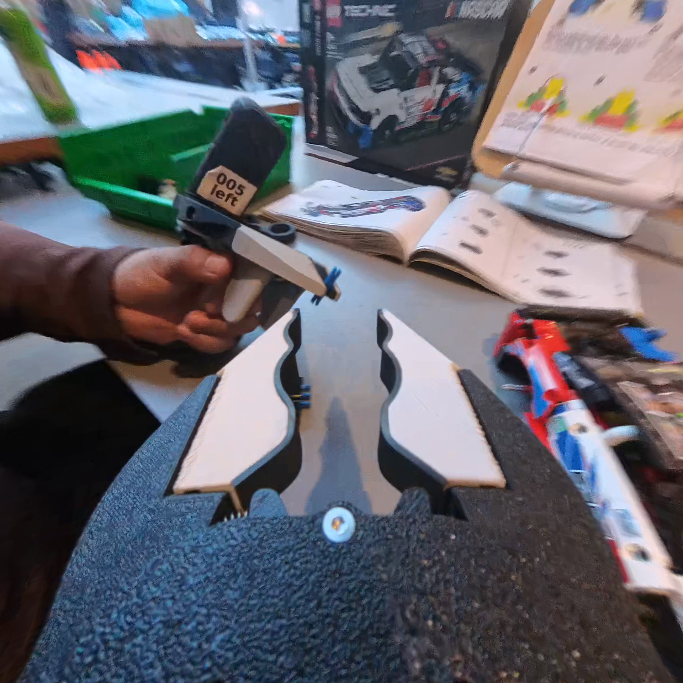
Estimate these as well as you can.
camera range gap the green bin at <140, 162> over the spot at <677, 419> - 329 mm
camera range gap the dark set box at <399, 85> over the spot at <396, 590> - 512 mm
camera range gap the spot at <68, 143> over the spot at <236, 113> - 191 mm
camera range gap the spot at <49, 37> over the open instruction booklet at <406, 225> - 1854 mm
